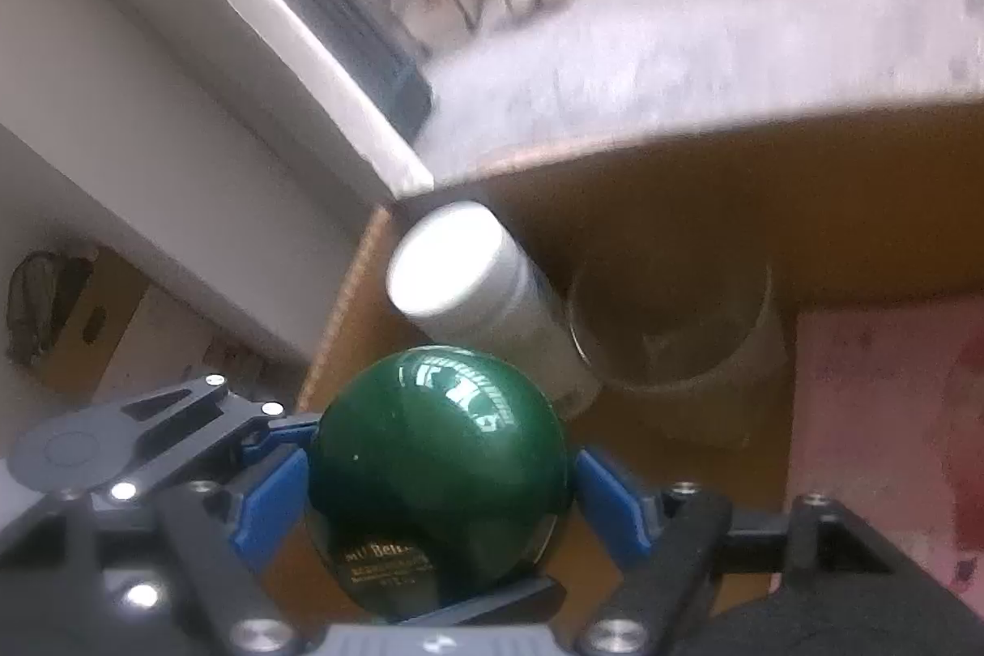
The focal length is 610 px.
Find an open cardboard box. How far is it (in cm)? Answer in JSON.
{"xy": [794, 155], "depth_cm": 16.0}
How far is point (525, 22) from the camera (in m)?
1.545
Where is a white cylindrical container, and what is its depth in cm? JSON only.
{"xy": [470, 284], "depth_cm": 21.1}
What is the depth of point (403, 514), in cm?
13.3
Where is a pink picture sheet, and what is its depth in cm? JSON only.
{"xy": [939, 453], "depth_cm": 16.7}
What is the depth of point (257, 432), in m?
0.216
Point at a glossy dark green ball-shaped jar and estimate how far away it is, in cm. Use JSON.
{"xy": [437, 462], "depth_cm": 13.2}
